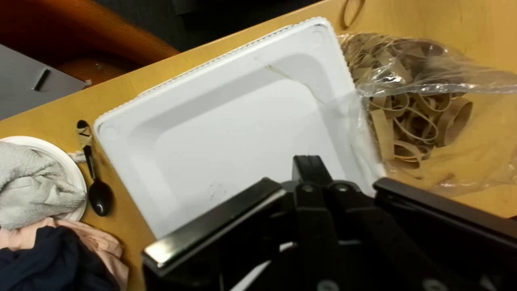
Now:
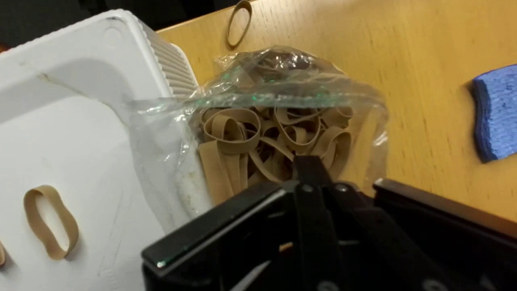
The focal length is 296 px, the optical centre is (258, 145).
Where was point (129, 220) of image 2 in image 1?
hidden
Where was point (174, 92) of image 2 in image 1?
[351, 76]
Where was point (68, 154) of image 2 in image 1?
[278, 119]
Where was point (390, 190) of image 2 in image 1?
on the gripper
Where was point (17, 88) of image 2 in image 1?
[250, 75]
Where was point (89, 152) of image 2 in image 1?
[291, 118]
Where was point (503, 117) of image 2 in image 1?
out of view
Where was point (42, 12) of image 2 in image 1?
out of view
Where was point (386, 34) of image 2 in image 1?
[475, 13]
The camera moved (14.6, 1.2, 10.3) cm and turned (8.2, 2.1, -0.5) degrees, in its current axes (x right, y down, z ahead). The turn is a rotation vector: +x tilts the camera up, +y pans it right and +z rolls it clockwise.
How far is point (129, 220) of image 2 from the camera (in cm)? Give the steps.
In image 1: hidden, so can't triangulate
Estimated depth ~ 22.3 cm
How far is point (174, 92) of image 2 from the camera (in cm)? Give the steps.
In image 1: (351, 76)
Lens distortion: small
With the camera's turn undone = (351, 76) rotated by (-8.2, -2.1, 0.5) degrees = (338, 121)
Parallax in x = 338 - 174 = 164 px
Pixels from centre = 338 - 258 = 80 px
Depth = (focal length * move right - pixels from centre * move ahead) / parallax = (296 * 14.6 - 80 * 10.3) / 164 = (4321.6 - 824) / 164 = 3497.6 / 164 = 21.3 cm
